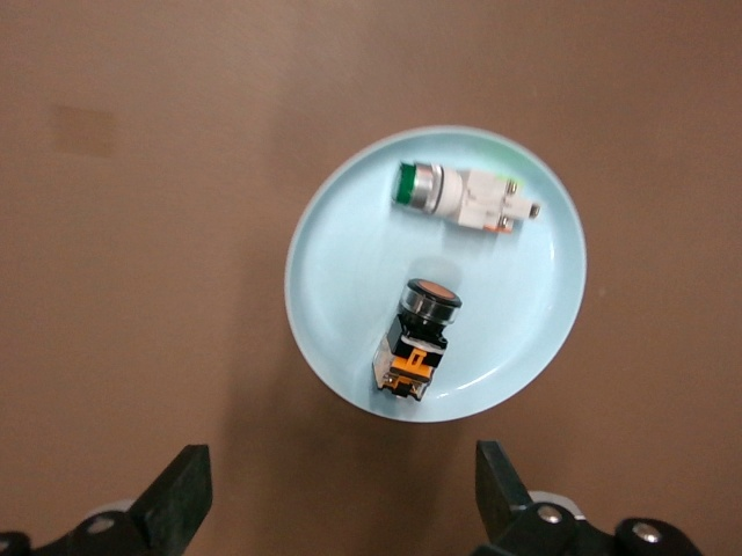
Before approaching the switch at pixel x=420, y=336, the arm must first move 3.6 centimeters right and 2.3 centimeters up.
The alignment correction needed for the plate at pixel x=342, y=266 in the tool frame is 0.9 centimeters left and 6.2 centimeters up.
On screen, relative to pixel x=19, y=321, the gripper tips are lower.
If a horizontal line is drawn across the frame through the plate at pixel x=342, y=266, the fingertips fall below it.
